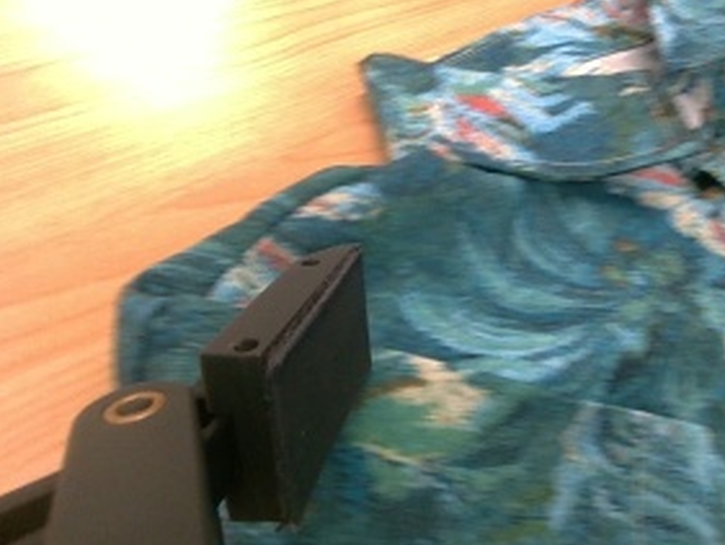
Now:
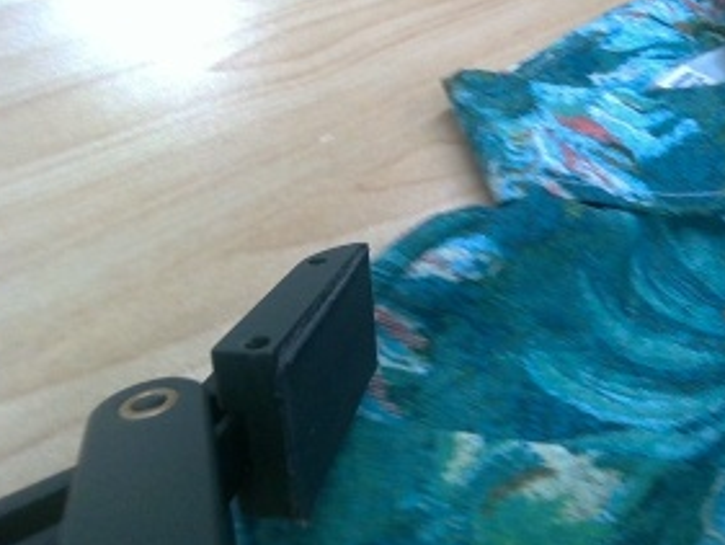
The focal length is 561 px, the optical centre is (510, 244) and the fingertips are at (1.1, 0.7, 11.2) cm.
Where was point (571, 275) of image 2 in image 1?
[450, 225]
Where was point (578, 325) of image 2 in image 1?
[456, 273]
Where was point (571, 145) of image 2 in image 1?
[466, 119]
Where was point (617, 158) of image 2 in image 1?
[509, 131]
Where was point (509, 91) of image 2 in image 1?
[415, 72]
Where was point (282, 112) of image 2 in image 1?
[226, 93]
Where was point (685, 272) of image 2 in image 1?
[570, 235]
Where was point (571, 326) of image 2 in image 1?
[449, 273]
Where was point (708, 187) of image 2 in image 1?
[591, 157]
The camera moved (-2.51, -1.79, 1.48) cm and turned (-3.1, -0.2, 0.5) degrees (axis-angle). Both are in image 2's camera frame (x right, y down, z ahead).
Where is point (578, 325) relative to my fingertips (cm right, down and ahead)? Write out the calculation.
In image 1: (456, 273)
Lens distortion: small
Corrected for the turn = (456, 273) rotated by (3.1, 0.2, -0.5) degrees = (458, 243)
Shift in x = 458 - 578 = -120 px
Pixels from centre = 458 - 510 = -52 px
Depth = (focal length × move right - pixels from centre × move ahead) / shift = (561 × (-2.51) - (-52) × 1.48) / (-120) = (-1408.11 - (-76.96)) / (-120) = -1331.15 / (-120) = 11.1 cm
Right of the camera = (x - centre x) × depth / focal length = (578 - 510) × 11.1 / 561 = 1.3 cm
Down from the camera = (y - centre y) × depth / focal length = (325 - 244) × 11.1 / 561 = 1.6 cm
Offset = (right, down, depth) - fingertips = (1.3, 1.6, 11.1) - (1.1, 0.7, 11.2) = (0.2, 0.9, -0.1) cm
Between the fingers? yes
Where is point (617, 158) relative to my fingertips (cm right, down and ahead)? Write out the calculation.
In image 1: (509, 131)
Lens distortion: small
Corrected for the turn = (509, 131) rotated by (3.1, 0.2, -0.5) degrees = (510, 99)
Shift in x = 510 - 617 = -107 px
Pixels from centre = 510 - 510 = 0 px
Depth = (focal length × move right - pixels from centre × move ahead) / shift = (561 × (-2.51) - 0 × 1.48) / (-107) = (-1408.11 - 0) / (-107) = -1408.11 / (-107) = 13.2 cm
Right of the camera = (x - centre x) × depth / focal length = (617 - 510) × 13.2 / 561 = 2.5 cm
Down from the camera = (y - centre y) × depth / focal length = (158 - 244) × 13.2 / 561 = -2.0 cm
Offset = (right, down, depth) - fingertips = (2.5, -2.0, 13.2) - (1.1, 0.7, 11.2) = (1.4, -2.7, 2.0) cm
Between the fingers? no
